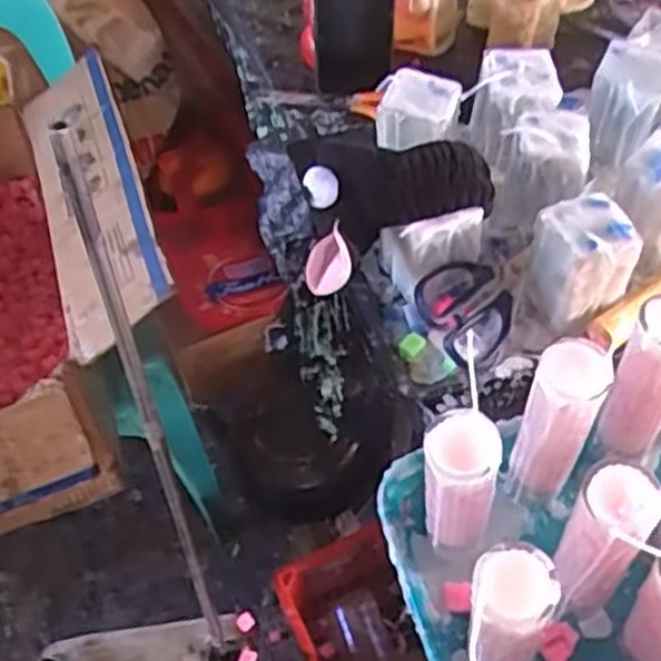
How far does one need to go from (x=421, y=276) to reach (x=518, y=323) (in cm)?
9.3

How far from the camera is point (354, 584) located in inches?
52.05

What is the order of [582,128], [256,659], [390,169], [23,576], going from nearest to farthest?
[390,169] → [582,128] → [256,659] → [23,576]

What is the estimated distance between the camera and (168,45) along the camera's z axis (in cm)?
117.4

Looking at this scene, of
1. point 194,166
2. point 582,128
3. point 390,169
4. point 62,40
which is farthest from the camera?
point 194,166

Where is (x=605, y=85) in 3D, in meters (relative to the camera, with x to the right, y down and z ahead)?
(0.235, -0.209, 0.721)

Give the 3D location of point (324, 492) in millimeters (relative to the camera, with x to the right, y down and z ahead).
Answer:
(-9, 250, 1352)

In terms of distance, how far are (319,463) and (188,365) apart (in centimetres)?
29.5

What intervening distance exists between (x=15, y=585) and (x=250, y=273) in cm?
61.3

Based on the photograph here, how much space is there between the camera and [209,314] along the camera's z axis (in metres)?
1.379

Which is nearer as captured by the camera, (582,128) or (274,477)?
(582,128)

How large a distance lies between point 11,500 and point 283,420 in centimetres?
55.1

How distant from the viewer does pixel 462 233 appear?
0.660 metres

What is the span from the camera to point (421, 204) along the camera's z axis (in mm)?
671

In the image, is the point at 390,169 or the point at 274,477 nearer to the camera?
the point at 390,169

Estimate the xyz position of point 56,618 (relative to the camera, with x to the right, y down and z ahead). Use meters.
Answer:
(-0.419, 0.440, 1.369)

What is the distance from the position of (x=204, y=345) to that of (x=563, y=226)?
89.1cm

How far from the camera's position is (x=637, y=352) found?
516 millimetres

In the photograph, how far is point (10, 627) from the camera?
1.358 metres

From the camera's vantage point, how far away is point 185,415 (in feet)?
3.875

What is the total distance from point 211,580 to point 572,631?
0.932 m

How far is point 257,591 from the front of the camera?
1401 mm

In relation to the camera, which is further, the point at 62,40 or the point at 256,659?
the point at 62,40
